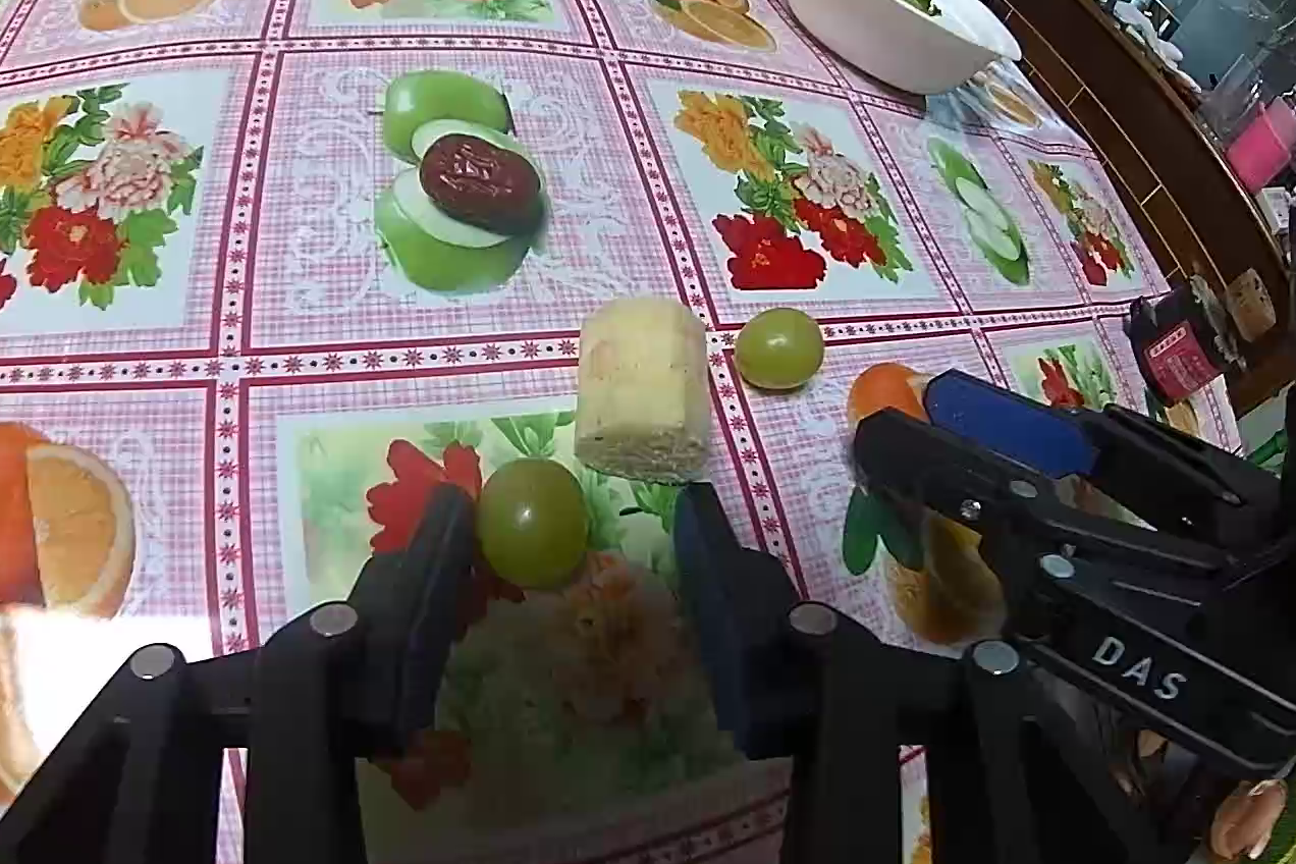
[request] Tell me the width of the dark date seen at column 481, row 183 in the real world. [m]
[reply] 0.022 m.
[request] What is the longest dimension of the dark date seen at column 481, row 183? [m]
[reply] 0.033 m.
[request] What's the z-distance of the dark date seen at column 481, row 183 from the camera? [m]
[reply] 0.156 m.
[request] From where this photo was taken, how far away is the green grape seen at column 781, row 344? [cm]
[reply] 15.4 cm.
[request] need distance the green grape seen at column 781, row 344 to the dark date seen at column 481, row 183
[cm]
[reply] 8.7 cm.
